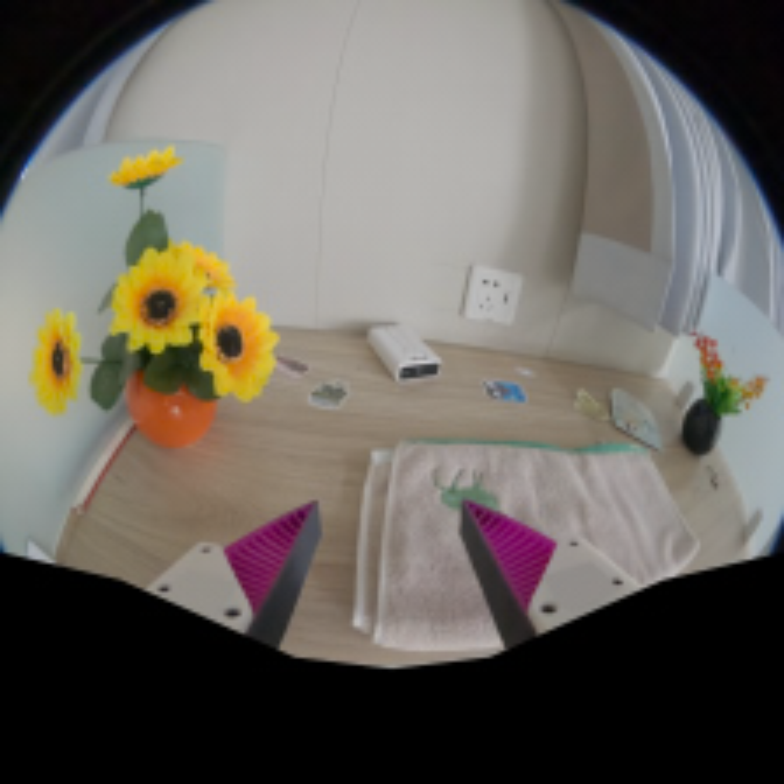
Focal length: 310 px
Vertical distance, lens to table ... 220 mm
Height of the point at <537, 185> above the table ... 293 mm
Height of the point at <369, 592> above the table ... 0 mm
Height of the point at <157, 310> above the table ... 163 mm
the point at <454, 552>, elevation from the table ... 21 mm
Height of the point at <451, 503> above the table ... 20 mm
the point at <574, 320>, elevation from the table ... 83 mm
